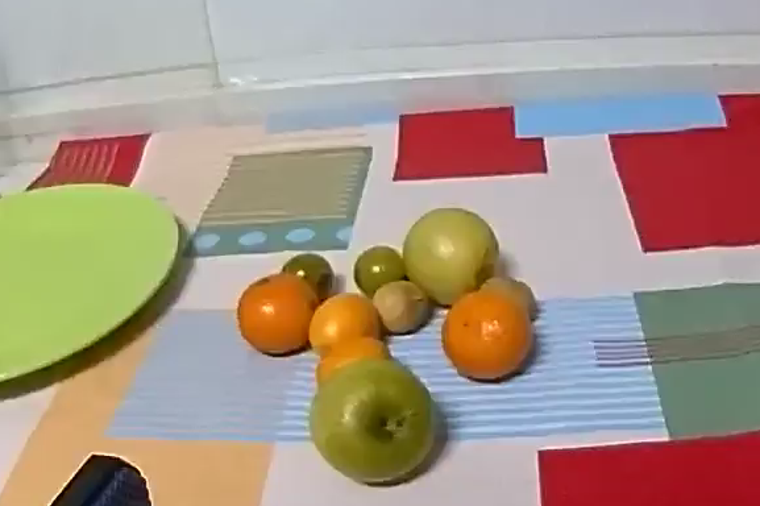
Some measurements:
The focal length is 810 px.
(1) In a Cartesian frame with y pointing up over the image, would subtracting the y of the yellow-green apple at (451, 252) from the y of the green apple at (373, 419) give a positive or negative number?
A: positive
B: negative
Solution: B
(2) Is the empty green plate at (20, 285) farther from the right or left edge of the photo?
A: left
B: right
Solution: B
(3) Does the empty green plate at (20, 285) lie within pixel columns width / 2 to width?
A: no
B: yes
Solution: A
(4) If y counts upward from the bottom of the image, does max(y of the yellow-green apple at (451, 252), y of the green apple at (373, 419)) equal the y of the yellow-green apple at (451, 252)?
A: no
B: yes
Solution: B
